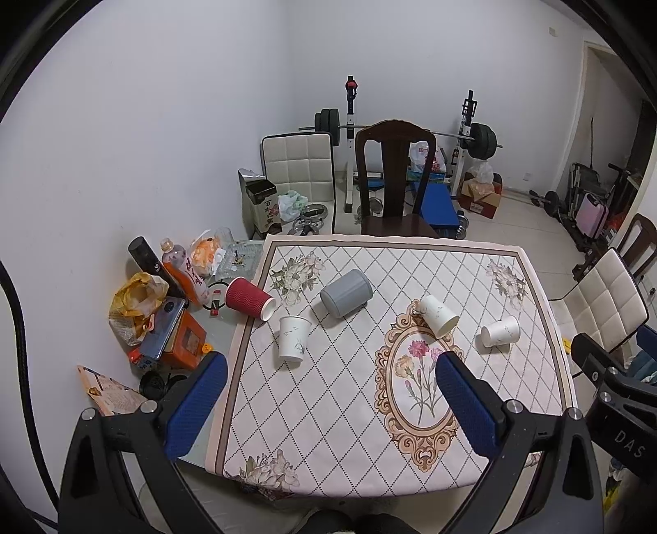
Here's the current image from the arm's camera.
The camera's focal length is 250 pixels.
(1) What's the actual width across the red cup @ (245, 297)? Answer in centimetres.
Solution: 7.2 centimetres
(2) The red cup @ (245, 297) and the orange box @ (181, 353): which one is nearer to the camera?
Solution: The orange box
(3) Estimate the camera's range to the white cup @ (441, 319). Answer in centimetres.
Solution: 51.2 centimetres
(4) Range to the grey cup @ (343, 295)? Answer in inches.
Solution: 22.0 inches
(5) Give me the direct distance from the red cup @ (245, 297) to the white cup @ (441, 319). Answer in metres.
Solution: 0.452 metres
